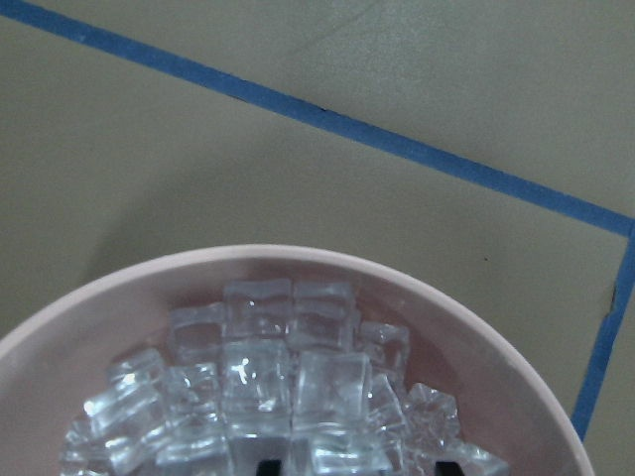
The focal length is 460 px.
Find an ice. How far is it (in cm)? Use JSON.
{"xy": [194, 339], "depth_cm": 17.1}
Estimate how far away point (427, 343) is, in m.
0.17
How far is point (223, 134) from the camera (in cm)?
21.9
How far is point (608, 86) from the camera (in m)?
0.23
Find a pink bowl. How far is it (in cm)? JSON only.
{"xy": [56, 356], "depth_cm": 14.4}
